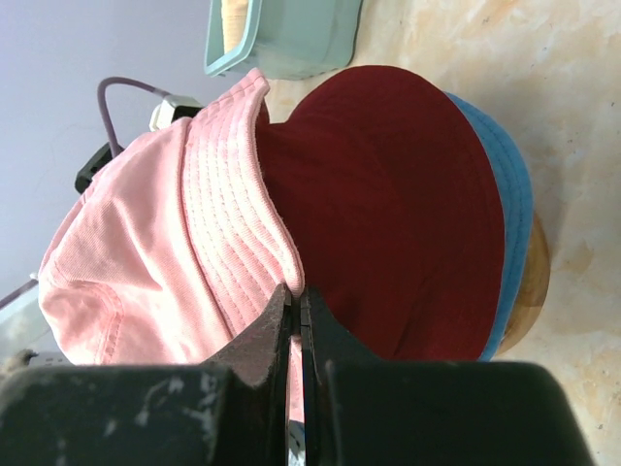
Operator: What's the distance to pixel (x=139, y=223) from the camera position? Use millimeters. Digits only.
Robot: 171
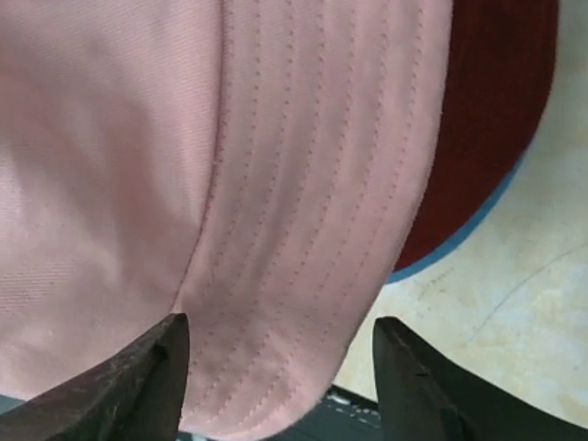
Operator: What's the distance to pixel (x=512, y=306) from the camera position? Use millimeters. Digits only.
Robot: 326
